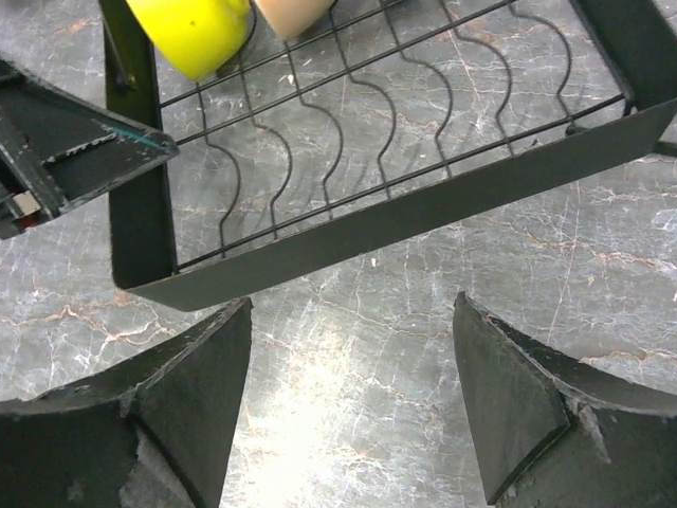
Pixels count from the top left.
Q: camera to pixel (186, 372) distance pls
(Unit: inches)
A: About 3.6in
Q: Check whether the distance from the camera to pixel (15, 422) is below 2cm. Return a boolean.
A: False
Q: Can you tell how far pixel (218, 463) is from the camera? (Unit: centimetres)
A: About 11.3cm
